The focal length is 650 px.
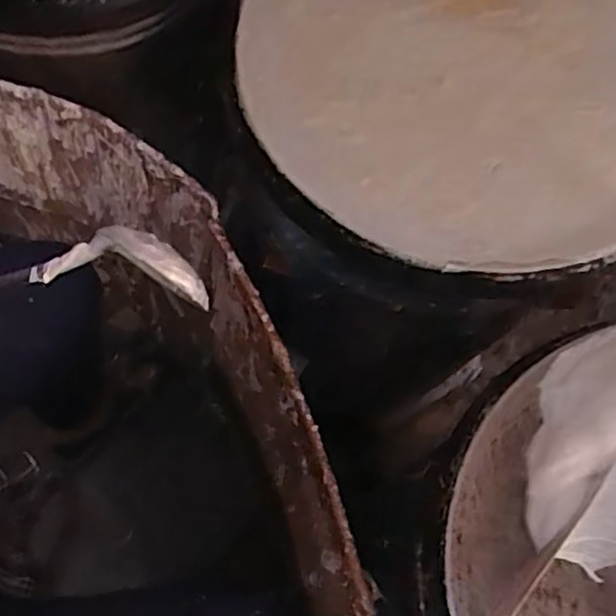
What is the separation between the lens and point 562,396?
503mm

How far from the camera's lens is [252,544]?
1.01 meters

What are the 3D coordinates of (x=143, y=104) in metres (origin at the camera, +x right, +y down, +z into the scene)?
(-0.179, -0.209, 0.712)

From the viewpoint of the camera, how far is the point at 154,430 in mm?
1081

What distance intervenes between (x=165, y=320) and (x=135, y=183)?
1.524ft

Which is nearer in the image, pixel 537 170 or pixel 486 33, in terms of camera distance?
pixel 537 170

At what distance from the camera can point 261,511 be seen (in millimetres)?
1025

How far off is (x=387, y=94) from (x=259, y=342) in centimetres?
22.6

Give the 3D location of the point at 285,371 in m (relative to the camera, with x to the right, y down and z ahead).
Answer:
(-0.023, 0.058, 0.562)

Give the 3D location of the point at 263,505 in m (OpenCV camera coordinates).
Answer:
(-0.076, 0.327, 1.027)

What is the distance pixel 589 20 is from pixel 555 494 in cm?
41.8

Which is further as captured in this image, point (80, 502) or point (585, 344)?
point (80, 502)

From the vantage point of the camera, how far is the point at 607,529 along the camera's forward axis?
18.31 inches

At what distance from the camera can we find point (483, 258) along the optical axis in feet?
1.72

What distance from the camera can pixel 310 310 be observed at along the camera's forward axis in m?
0.71

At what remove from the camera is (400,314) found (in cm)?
63.4

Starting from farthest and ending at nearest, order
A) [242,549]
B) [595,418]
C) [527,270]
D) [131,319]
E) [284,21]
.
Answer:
[131,319] → [242,549] → [284,21] → [527,270] → [595,418]

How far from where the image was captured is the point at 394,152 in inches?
21.74

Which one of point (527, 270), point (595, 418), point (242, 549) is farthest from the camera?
point (242, 549)

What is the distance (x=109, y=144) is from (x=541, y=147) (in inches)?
15.06

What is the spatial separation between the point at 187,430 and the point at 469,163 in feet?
2.23

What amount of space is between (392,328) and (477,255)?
16.5cm

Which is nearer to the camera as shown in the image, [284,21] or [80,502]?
[284,21]
